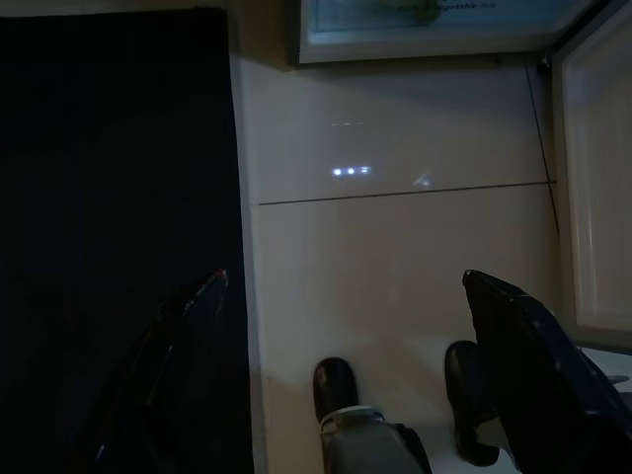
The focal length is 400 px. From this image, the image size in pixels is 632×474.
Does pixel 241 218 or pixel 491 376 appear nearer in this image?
pixel 491 376

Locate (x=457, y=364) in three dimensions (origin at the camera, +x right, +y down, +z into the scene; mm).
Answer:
(228, 208, 641)

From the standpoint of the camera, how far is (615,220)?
1.944ft

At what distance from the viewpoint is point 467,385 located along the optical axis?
24.38 inches

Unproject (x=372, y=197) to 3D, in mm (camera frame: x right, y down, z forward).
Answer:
(99, -73, 711)

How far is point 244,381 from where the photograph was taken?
0.648 meters

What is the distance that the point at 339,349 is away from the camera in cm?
66.4

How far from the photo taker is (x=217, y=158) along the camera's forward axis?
70.3cm

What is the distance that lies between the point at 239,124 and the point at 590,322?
2.246 feet

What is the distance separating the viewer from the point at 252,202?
696mm

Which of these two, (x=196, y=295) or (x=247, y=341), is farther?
(x=247, y=341)

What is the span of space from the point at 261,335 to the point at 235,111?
1.326ft

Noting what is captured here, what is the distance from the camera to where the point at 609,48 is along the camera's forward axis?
60.1 centimetres

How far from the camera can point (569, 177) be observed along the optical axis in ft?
2.246

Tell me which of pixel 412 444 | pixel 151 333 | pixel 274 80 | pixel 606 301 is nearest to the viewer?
pixel 151 333

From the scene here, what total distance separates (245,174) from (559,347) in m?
0.667

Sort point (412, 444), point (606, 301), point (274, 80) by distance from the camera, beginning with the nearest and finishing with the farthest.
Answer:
point (412, 444), point (606, 301), point (274, 80)

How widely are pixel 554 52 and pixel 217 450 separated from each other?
35.89 inches

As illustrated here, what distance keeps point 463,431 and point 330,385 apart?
0.734 ft

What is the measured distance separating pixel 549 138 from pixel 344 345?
54.5 centimetres

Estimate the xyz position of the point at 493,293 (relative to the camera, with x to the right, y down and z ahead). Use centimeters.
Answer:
(4.2, 1.3, 9.4)

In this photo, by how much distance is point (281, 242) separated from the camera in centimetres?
68.7
